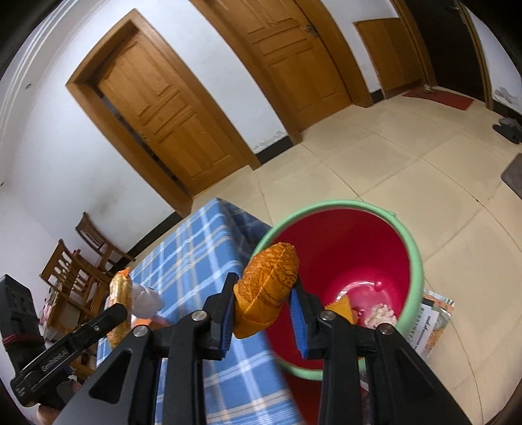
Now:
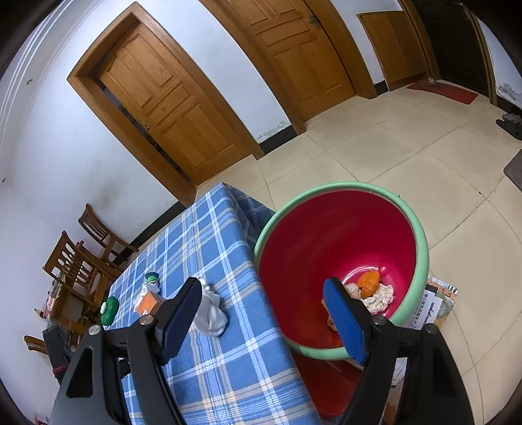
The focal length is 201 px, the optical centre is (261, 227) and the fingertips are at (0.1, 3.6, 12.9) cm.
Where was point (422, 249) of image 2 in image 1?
[416, 266]
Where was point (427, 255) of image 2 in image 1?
[421, 270]
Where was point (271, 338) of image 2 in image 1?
[264, 361]
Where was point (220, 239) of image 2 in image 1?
[214, 257]
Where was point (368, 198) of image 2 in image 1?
[361, 215]
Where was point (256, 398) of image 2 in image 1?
[249, 417]
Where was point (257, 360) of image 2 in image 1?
[250, 381]
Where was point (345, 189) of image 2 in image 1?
[338, 207]
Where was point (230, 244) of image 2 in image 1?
[224, 263]
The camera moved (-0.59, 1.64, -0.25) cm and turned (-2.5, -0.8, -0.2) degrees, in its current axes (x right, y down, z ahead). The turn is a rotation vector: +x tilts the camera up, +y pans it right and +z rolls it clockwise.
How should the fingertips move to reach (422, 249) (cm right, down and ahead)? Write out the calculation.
Same point in image 1: (416, 266)
Lens distortion: too large to triangulate
Depth by eye ~ 15.2 cm
Right of the camera ~ 16.1 cm
Down from the camera ~ 2.3 cm
From the fingertips = (right, down, depth) - fingertips = (16.1, 2.3, 15.2) - (0.1, 3.6, 12.9) = (16.0, -1.3, 2.3) cm
Between the fingers? no
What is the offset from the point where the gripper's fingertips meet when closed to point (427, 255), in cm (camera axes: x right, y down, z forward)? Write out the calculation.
Same point in image 1: (421, 270)
Lens distortion: too large to triangulate
Depth by eye ~ 14.8 cm
Right of the camera ~ 16.6 cm
Down from the camera ~ 2.8 cm
From the fingertips = (right, down, depth) - fingertips = (16.6, 2.8, 14.8) - (0.1, 3.6, 12.9) = (16.5, -0.8, 1.9) cm
Between the fingers? no
